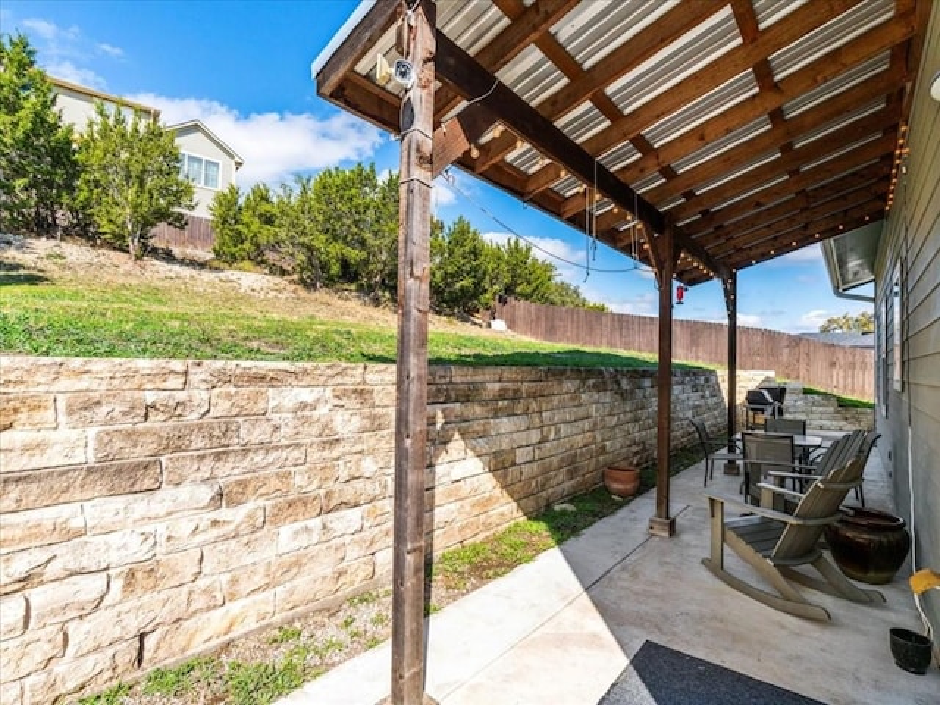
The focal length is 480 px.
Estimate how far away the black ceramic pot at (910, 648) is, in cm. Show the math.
Edges: (910, 629), (910, 673)
Physical span ≈ 21.4 cm
Span in the image = 673 - 629 = 44 px
Depth = focal length * physical span / span in the image = 480 * 21.4 / 44 = 233.5 cm
